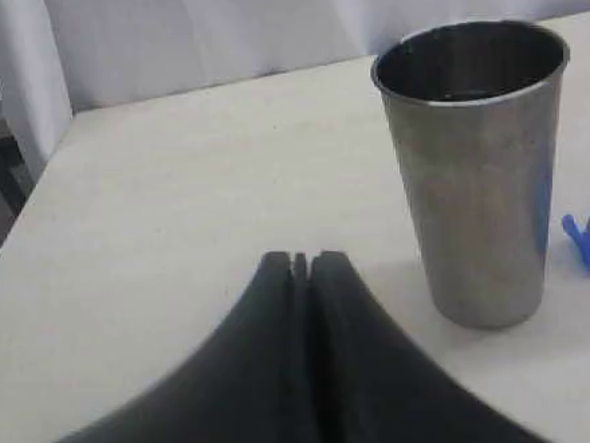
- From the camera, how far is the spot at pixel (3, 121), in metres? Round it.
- About 0.73 metres.
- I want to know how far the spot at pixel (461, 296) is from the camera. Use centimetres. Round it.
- About 35 centimetres.
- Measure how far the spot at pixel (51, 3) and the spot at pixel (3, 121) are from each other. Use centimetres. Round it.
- About 17 centimetres.
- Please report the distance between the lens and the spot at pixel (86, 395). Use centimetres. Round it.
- About 39 centimetres.
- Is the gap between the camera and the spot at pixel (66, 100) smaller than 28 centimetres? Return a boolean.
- False
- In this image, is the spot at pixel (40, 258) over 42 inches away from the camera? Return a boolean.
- False
